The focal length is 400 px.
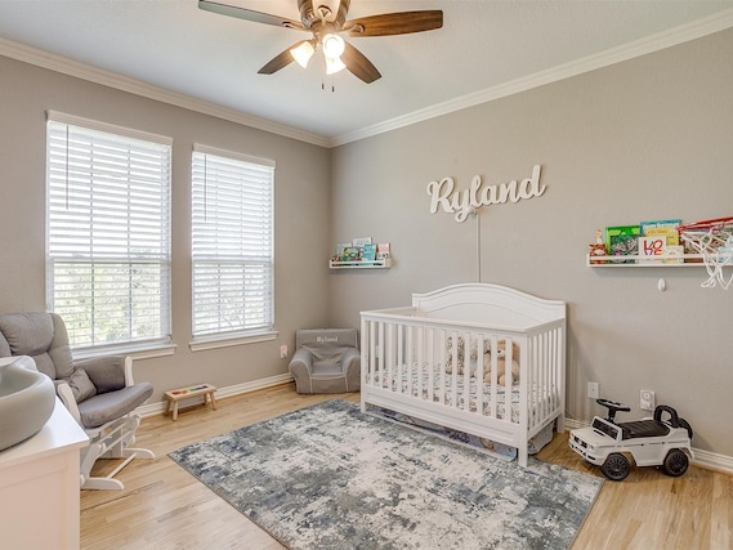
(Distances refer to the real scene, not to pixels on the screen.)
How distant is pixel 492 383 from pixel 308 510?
4.13ft

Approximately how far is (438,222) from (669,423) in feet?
6.98

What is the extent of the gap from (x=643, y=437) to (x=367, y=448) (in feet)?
5.17

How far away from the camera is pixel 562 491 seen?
2.09 metres

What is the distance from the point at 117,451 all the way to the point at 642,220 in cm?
358

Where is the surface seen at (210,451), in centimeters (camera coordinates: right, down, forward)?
(-100, 113, 253)

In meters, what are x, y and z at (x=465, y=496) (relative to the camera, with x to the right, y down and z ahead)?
(0.51, 1.13, 2.05)

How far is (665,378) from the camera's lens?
8.25 feet

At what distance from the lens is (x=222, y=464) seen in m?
2.37

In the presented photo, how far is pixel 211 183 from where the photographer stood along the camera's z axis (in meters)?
3.53

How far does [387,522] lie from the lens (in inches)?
72.5

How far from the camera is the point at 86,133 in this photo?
2.82 metres

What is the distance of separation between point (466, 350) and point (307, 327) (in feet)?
7.26

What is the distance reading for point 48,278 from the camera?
8.77 ft

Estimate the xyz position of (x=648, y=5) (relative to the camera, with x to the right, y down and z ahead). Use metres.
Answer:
(1.52, -1.46, 2.19)

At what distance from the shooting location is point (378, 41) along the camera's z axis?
2.47m

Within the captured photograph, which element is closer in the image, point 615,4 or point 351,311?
point 615,4

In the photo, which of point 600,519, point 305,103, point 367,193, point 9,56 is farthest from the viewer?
point 367,193

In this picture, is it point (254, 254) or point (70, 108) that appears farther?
point (254, 254)

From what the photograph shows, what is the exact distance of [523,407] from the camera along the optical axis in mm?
2335

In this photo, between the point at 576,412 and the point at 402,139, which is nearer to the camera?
the point at 576,412

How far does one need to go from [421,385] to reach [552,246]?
4.56 feet

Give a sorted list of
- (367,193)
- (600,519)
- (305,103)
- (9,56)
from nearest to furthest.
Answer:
(600,519), (9,56), (305,103), (367,193)
